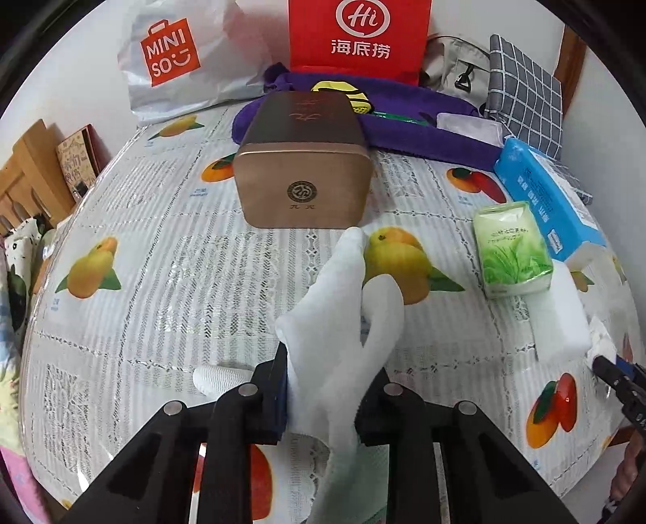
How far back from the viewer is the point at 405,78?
30.6 cm

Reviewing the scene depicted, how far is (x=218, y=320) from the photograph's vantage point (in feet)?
0.44

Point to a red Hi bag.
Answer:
(359, 36)

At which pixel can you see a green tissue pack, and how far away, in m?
(510, 250), 0.135 m

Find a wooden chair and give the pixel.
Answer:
[28, 173]

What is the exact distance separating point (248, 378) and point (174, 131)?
1.115ft

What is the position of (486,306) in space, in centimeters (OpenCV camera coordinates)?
(11.7, 1.8, 14.5)

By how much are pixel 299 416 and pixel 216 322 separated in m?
0.08

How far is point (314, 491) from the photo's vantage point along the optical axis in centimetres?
9.0

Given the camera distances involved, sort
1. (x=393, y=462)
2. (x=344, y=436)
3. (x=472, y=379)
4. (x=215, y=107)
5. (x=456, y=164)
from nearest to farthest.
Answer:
1. (x=393, y=462)
2. (x=344, y=436)
3. (x=472, y=379)
4. (x=456, y=164)
5. (x=215, y=107)

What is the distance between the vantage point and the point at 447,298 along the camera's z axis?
147 millimetres

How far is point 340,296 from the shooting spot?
4.14 inches

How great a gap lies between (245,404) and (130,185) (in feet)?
0.89

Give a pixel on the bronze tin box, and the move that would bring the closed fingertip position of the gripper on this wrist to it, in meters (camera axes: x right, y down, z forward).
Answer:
(303, 177), offset (-0.009, -0.094, 0.004)

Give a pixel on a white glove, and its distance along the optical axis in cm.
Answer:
(343, 306), 10.2 cm

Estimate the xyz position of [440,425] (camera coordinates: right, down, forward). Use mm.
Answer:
(39, 46, 62)

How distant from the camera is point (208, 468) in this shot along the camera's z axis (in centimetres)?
4.3

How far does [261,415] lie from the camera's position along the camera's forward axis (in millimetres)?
68

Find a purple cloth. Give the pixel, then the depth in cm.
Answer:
(431,138), 21.1 cm

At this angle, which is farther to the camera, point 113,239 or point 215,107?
point 215,107

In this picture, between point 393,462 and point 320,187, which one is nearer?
point 393,462

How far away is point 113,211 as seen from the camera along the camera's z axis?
0.18m

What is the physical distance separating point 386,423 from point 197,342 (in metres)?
0.11
